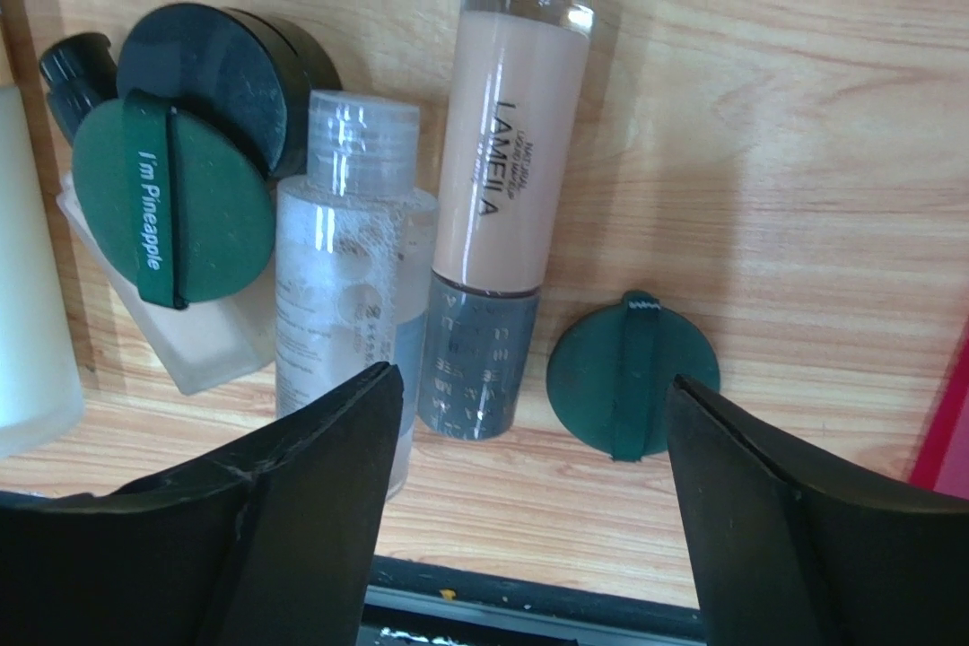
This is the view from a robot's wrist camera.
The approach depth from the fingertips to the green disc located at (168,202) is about 0.03 m.
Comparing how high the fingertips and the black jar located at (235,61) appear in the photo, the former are lower.
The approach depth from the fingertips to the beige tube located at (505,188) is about 0.03 m.
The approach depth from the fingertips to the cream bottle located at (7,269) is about 0.04 m.
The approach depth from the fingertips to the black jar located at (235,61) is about 0.05 m.
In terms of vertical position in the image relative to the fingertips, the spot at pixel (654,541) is further down.
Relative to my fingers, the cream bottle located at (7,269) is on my left.
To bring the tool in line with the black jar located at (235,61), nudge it left.
